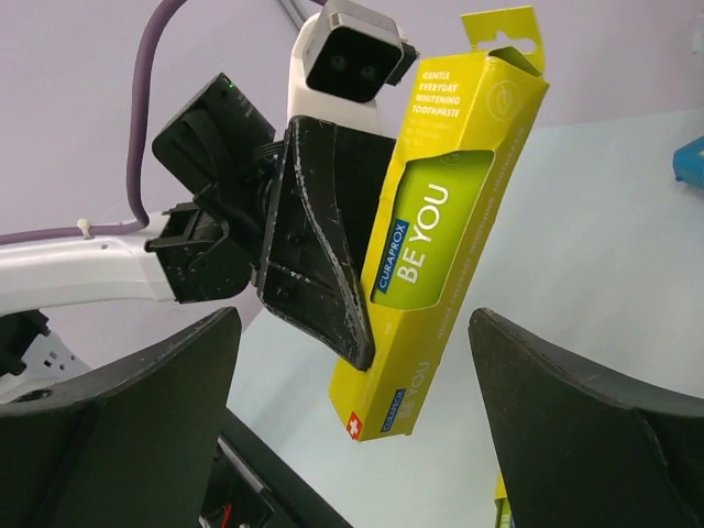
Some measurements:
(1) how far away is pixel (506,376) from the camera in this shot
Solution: 0.111 meters.
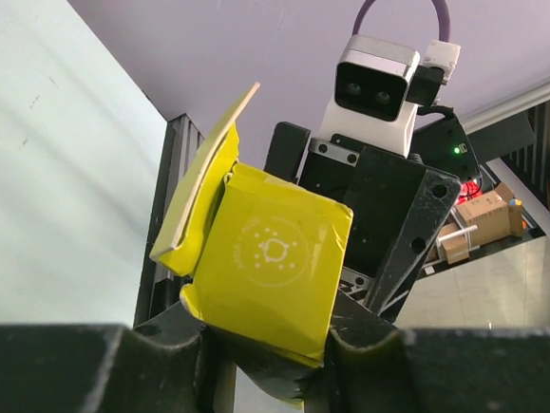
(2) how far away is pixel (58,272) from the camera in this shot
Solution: 0.304 meters.
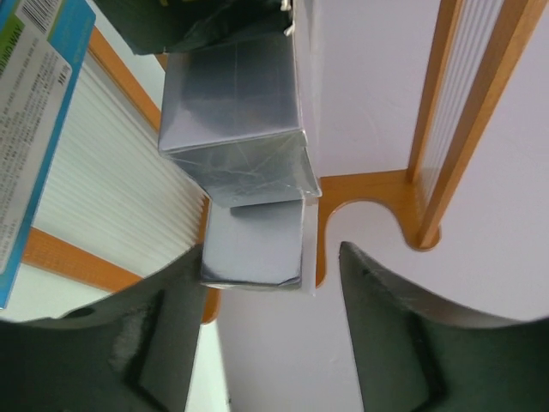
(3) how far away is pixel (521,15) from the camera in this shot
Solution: 0.139 meters.
